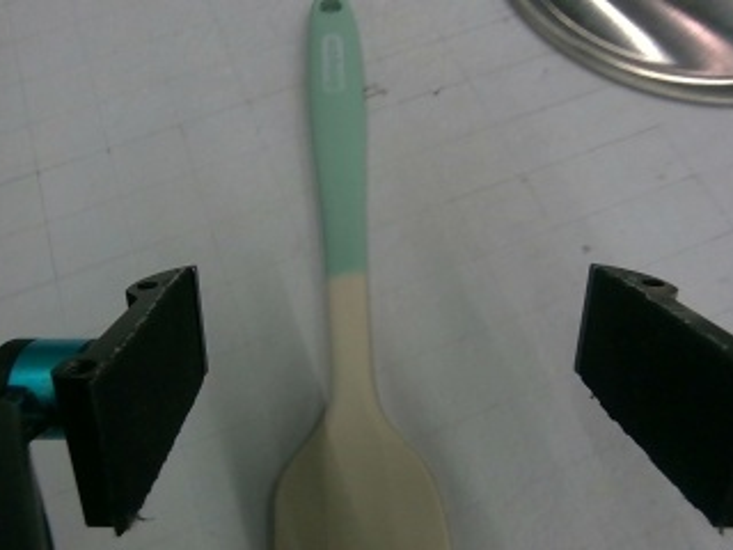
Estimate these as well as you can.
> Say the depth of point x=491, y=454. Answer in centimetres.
12.9 cm
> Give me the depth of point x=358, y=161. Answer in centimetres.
15.6 cm
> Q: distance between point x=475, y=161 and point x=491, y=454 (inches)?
3.4 in
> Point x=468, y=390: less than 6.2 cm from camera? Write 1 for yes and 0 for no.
0
